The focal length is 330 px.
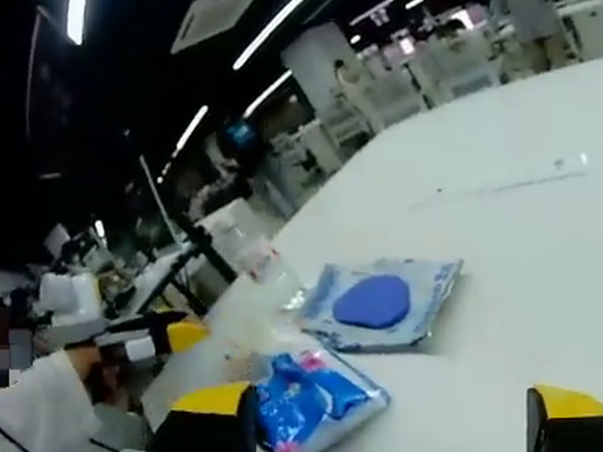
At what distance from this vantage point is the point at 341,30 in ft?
16.15

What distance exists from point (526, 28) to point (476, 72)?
1.938ft

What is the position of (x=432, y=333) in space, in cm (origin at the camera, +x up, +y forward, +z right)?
(-10.2, 27.9, 12.0)

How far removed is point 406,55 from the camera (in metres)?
3.15

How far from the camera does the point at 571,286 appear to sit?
202mm

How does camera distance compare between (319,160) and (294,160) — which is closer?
(319,160)

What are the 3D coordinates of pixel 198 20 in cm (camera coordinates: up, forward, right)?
(191.5, 261.1, -111.5)

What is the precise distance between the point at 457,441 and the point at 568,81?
0.80 metres

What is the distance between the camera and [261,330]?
0.52 meters

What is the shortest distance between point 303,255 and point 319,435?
0.45m

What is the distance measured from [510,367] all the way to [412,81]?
3.08 m

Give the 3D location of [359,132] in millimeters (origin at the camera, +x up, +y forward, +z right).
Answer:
(1155, 3901, 687)

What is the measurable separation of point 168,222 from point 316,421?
617 mm

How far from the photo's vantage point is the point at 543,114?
1.572 ft

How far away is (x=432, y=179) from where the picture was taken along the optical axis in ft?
1.82

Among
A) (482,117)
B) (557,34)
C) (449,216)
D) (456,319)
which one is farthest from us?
(557,34)

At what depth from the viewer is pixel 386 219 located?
54.6 cm

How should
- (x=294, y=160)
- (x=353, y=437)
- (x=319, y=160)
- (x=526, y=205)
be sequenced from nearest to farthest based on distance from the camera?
(x=353, y=437), (x=526, y=205), (x=319, y=160), (x=294, y=160)

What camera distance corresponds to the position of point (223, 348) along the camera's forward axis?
557 mm

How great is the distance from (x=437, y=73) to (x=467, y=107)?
6.453 ft

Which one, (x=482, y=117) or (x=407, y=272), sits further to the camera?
(x=482, y=117)

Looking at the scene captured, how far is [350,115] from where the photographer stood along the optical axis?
151.70 inches

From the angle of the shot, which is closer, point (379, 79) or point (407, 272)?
point (407, 272)
